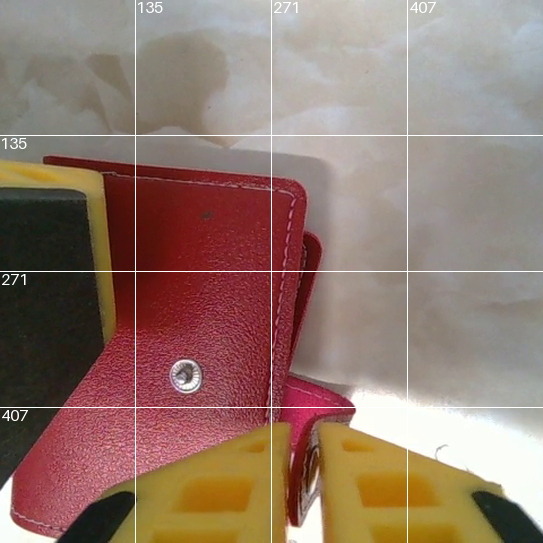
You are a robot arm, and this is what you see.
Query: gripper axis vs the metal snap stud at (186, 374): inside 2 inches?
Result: yep
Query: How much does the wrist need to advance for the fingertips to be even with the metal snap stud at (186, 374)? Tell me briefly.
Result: Around 0.9 inches forward.
